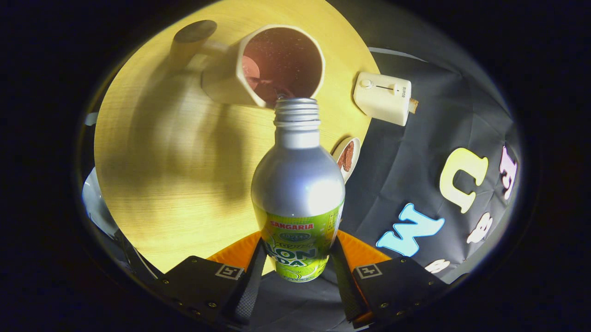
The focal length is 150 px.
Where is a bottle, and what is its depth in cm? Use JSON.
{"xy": [298, 193], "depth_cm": 7.8}
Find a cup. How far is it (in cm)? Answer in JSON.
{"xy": [272, 67], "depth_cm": 14.6}
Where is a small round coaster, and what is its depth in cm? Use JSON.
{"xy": [347, 157], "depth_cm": 48.1}
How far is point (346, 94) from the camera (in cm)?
35.3
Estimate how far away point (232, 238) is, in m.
0.262
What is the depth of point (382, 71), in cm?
49.4
